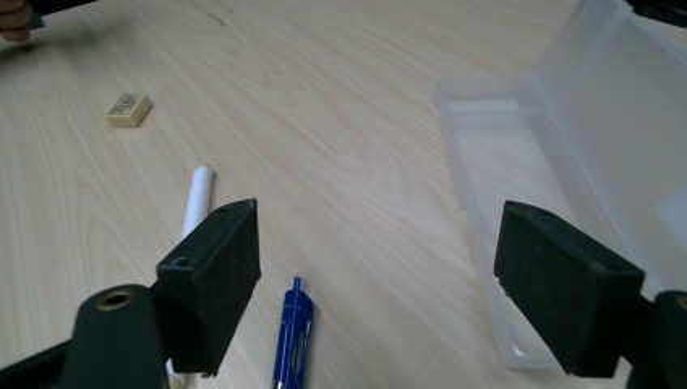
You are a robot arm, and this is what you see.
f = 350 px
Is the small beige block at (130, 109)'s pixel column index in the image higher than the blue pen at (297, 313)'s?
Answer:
no
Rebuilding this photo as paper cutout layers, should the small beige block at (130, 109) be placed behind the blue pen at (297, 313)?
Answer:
yes
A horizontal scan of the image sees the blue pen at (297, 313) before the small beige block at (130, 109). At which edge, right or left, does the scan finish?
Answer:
left
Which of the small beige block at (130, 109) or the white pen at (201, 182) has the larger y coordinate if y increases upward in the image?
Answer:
the small beige block
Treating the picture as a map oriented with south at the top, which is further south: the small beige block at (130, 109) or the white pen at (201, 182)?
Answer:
the small beige block
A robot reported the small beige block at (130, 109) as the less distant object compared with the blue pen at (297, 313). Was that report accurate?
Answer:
no
